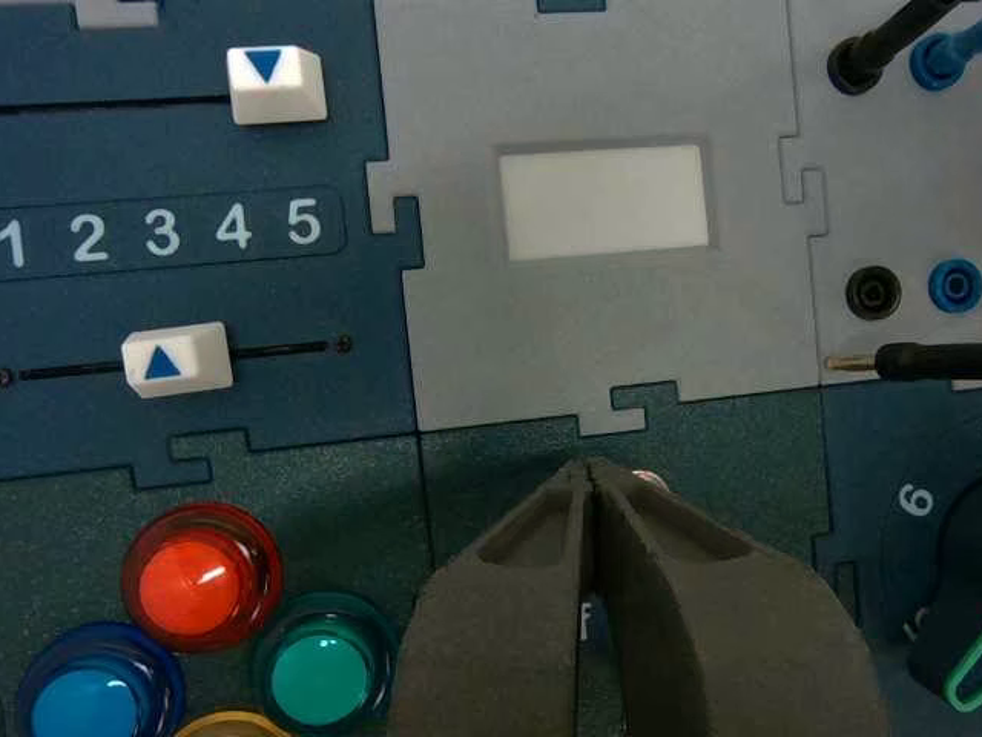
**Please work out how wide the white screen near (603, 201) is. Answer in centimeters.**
~2.5 centimetres

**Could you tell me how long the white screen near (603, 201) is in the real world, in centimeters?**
~4.8 centimetres

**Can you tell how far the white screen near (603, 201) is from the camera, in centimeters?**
~15.7 centimetres

